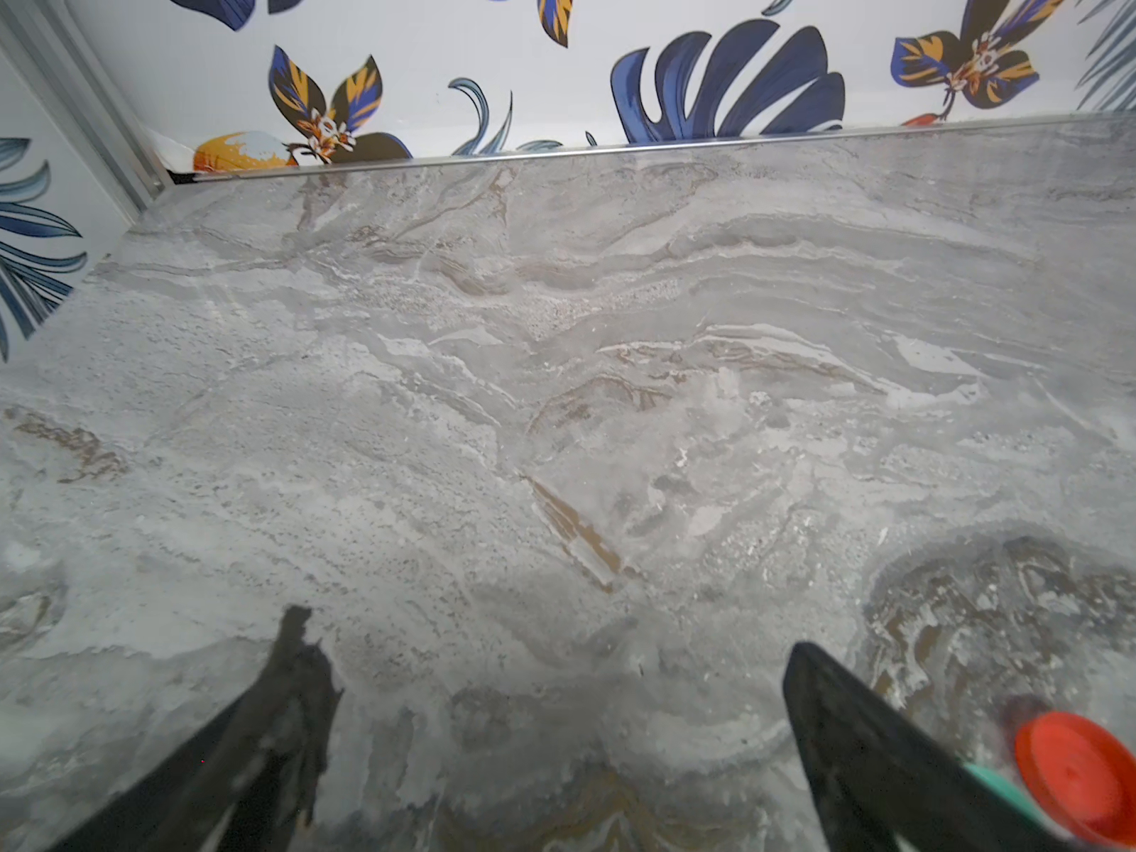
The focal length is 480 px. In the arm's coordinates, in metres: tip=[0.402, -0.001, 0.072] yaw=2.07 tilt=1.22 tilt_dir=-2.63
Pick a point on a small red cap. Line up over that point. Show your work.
Small red cap: at (1086, 779)
Going straight down, the gripper lands at: (564, 735)
Offset right in the picture ≈ 0.137 m
Offset up in the picture ≈ -0.011 m
Picture right, in the arm's axes = (cos(yaw), sin(yaw)) = (cos(2.07), sin(2.07)) = (-0.479, 0.878)
Picture up, in the arm's axes = (-sin(yaw), cos(yaw)) = (-0.878, -0.479)
Move = offset right × picture right + offset up × picture up = 0.137 × (-0.479, 0.878) + (-0.011) × (-0.878, -0.479) = (-0.056, 0.126) m
Target = tip + move = (0.402, -0.001) + (-0.056, 0.126) = (0.346, 0.125) m
Length of the move = √((-0.056)² + 0.126²) = 0.138 m
Already lined up (within 0.02 m)? 0.138 ≥ 0.02, so no
